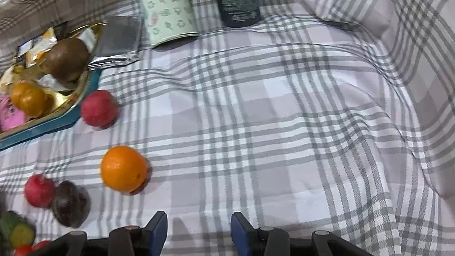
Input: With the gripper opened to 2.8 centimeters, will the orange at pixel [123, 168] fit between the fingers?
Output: nope
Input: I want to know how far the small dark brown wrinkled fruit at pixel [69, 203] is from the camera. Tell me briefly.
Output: The camera is 19.9 centimeters from the small dark brown wrinkled fruit at pixel [69, 203].
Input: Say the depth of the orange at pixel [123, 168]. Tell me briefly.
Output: Roughly 19.5 centimeters from the viewpoint.
